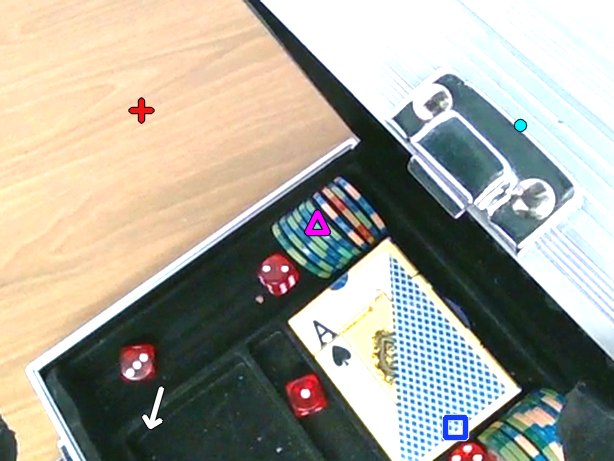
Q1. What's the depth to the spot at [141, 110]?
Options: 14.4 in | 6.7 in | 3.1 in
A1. 14.4 in

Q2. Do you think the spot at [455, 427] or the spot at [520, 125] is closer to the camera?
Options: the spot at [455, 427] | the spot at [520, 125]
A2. the spot at [520, 125]

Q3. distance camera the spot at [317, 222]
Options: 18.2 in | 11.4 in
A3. 11.4 in

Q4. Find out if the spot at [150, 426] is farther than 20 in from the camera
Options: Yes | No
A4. No

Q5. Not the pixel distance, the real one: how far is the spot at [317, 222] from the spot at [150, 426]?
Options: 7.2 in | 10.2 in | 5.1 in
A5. 5.1 in

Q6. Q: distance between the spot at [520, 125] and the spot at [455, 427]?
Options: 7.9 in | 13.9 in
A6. 7.9 in

